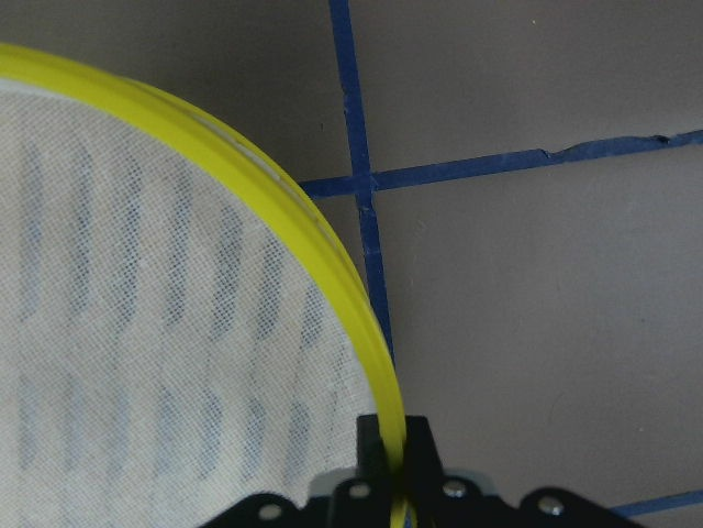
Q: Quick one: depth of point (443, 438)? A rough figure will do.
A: Roughly 310 mm from the viewpoint.
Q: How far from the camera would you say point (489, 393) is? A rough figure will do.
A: It's about 306 mm away.
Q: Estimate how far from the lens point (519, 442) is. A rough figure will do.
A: Approximately 314 mm.
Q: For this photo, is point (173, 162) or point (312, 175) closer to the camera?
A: Point (173, 162), by the look of it.
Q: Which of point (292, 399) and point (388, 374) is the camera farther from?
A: I think point (292, 399).
